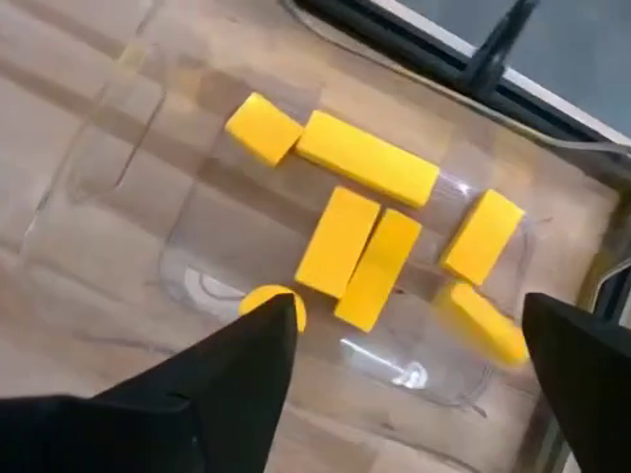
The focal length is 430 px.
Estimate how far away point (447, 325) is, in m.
0.288
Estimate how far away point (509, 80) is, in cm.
30.0
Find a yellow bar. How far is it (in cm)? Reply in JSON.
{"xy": [469, 255], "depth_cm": 27.8}
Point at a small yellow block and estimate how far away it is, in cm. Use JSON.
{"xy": [266, 130], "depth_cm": 26.2}
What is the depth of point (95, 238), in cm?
26.1
